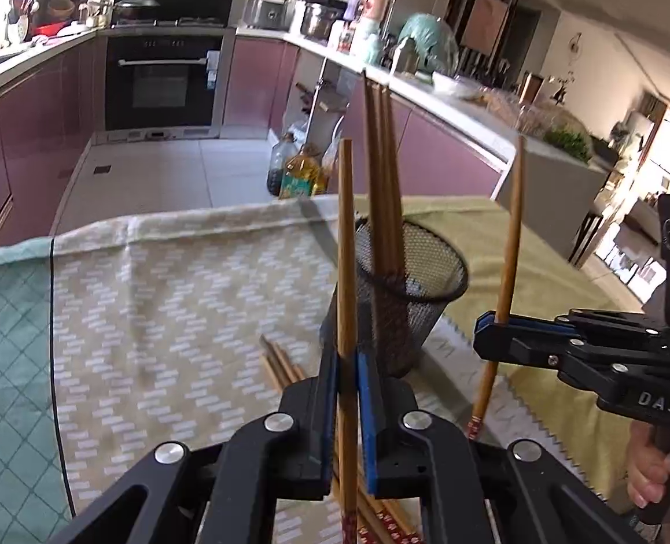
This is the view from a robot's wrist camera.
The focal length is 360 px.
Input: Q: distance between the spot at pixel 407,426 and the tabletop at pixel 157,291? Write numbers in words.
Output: twenty-six centimetres
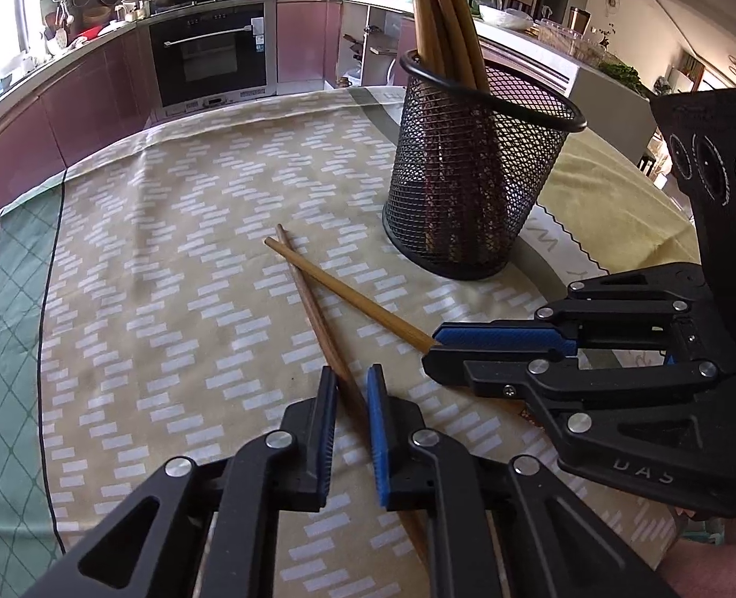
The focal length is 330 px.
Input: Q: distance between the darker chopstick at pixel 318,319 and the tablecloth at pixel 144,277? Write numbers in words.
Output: ten centimetres
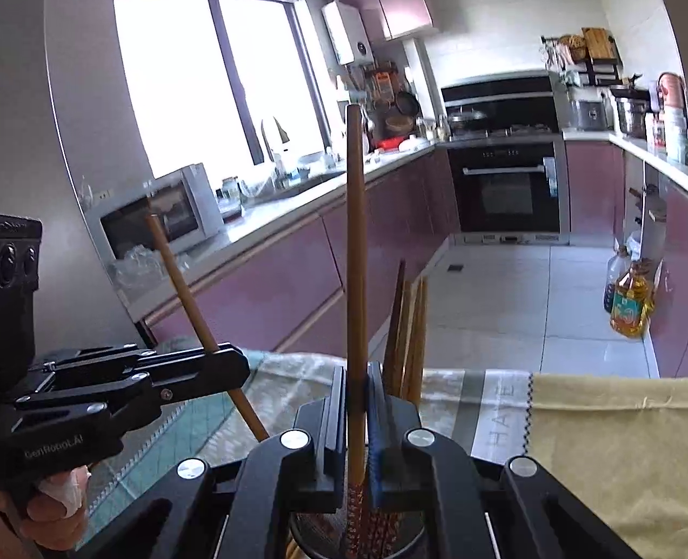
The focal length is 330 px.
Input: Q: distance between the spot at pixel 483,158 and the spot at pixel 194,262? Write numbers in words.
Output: one hundred ninety-five centimetres
